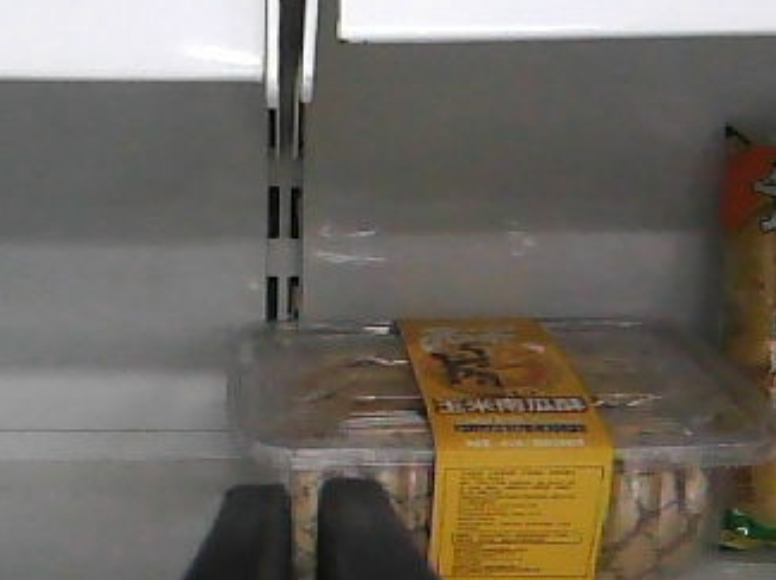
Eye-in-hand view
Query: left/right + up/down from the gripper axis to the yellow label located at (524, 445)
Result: 95 millimeters to the right / 172 millimeters down
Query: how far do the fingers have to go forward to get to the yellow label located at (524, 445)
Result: 327 millimeters
